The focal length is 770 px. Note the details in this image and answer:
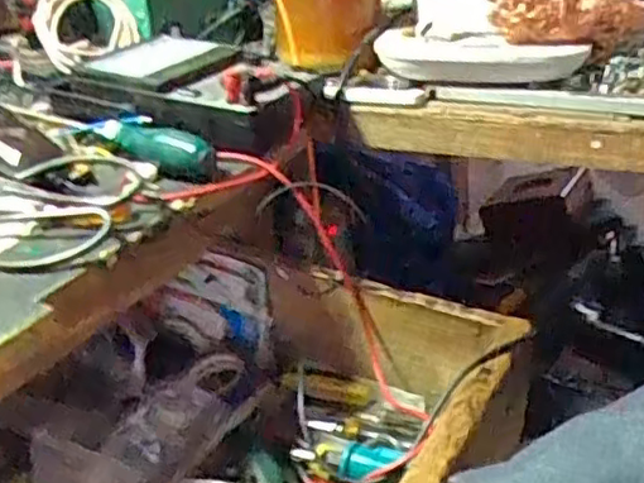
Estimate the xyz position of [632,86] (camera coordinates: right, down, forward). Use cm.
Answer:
(23.1, -11.5, 56.9)

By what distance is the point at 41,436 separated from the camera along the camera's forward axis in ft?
1.590

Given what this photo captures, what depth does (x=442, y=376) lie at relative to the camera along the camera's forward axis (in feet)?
1.807

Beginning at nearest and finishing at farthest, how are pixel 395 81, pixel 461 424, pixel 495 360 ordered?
pixel 461 424, pixel 495 360, pixel 395 81

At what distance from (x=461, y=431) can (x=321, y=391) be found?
7.10 inches

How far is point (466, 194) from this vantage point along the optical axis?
1.024 metres

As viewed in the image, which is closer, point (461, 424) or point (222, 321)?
point (461, 424)

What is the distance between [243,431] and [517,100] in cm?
31.3

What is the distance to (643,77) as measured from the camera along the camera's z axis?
0.574m

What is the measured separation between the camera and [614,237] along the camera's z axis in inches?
38.13

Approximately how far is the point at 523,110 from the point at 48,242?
340 millimetres

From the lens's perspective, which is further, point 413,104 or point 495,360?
point 413,104

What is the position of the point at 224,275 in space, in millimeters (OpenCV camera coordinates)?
(-74, 26, 593)

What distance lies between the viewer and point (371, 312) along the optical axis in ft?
1.818

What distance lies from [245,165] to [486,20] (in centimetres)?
23.2

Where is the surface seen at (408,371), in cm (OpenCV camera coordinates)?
(6.3, 9.5, 56.4)

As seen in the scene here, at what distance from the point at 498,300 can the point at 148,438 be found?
53.5 cm

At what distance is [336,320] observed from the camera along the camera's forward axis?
1.875 feet

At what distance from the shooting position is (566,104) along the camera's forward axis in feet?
1.852

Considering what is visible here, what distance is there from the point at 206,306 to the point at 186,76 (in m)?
0.173

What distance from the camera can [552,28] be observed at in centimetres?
58.0

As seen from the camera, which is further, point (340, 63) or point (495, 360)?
point (340, 63)

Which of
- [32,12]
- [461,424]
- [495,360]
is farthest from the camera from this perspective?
[32,12]
